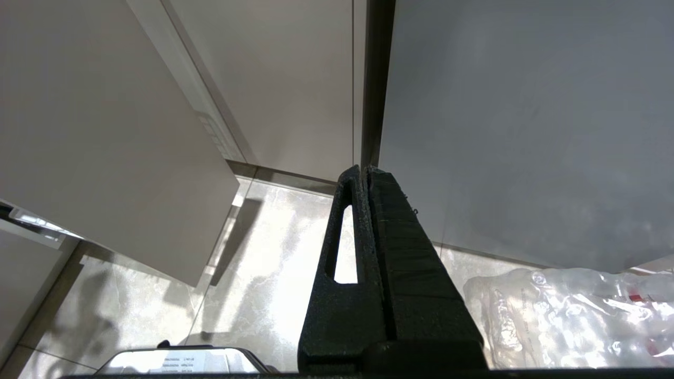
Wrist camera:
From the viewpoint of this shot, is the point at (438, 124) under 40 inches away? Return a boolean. true
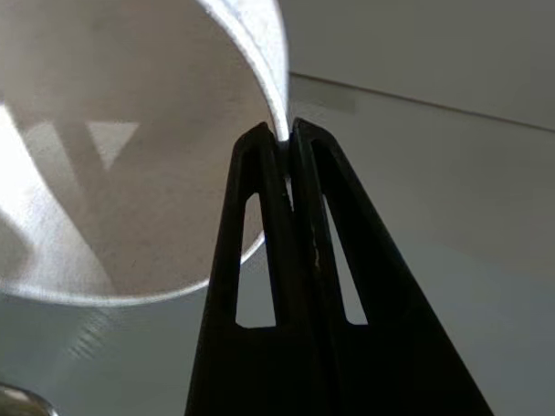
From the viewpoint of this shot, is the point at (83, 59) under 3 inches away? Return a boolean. false
